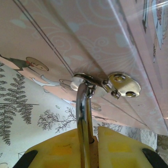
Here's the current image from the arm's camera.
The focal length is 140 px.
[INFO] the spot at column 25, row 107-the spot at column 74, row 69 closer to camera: the spot at column 74, row 69
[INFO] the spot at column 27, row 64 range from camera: 9cm
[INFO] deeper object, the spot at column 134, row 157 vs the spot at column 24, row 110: the spot at column 24, row 110
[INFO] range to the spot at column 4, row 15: 6cm
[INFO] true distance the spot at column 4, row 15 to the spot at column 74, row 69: 4cm
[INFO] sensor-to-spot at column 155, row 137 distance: 55cm
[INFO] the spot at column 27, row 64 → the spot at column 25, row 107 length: 4cm
